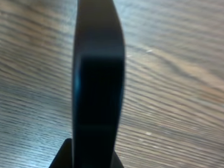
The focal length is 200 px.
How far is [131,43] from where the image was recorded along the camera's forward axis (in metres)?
0.19

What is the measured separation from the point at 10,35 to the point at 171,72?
155 mm

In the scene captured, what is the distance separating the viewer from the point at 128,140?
0.22m

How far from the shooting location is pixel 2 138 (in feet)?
0.59

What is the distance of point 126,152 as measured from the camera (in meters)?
0.22

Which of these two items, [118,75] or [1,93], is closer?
[118,75]

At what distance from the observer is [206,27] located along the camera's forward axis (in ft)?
0.69

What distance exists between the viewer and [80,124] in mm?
51

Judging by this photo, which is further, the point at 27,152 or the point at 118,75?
the point at 27,152

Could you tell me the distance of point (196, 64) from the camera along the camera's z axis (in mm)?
218

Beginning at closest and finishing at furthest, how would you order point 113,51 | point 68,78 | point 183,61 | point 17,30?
point 113,51 → point 17,30 → point 68,78 → point 183,61

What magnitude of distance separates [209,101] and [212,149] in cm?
6.2

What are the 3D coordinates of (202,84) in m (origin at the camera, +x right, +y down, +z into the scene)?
(0.093, 0.000, 0.227)

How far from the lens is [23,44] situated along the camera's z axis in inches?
6.47

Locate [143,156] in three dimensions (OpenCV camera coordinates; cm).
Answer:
(3.4, 7.9, 23.1)

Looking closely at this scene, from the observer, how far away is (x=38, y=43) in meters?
0.17

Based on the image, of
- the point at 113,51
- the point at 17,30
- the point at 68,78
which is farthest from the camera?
the point at 68,78

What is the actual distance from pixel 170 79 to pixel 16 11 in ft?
0.52

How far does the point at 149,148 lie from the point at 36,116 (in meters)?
0.13

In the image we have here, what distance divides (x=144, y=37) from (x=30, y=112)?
128mm

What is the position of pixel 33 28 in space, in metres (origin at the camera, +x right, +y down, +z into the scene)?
(-0.067, -0.047, 0.163)

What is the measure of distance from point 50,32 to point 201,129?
0.630ft

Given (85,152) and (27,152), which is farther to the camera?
(27,152)
